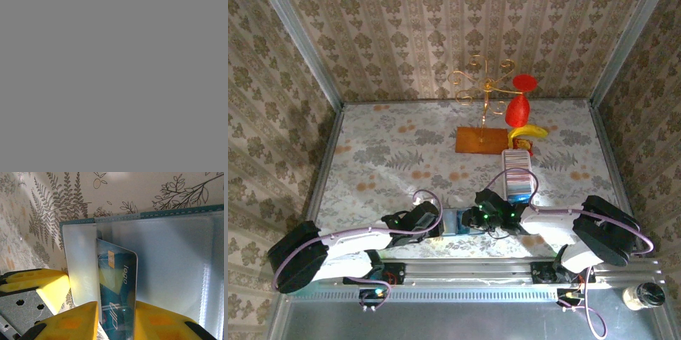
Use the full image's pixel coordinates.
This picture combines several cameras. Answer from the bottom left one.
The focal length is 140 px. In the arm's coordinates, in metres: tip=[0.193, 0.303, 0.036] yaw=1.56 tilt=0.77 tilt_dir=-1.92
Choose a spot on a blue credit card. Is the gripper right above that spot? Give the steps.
Blue credit card: pixel (117, 277)
Spot straight below the gripper: (116, 306)
Offset right in the picture ≈ 0.002 m
Offset up in the picture ≈ 0.022 m
Picture right, in the arm's axes = (cos(yaw), sin(yaw)) = (cos(1.56), sin(1.56)) = (0.011, 1.000)
Picture up, in the arm's axes = (-sin(yaw), cos(yaw)) = (-1.000, 0.011)
Move = offset right × picture right + offset up × picture up = 0.002 × (0.011, 1.000) + 0.022 × (-1.000, 0.011) = (-0.022, 0.002) m
Goal = tip + move = (0.193, 0.303) + (-0.022, 0.002) = (0.171, 0.305) m
Length of the move = √((-0.022)² + 0.002²) = 0.022 m
Lined up (within 0.02 m)? 0.022 ≥ 0.02, so no
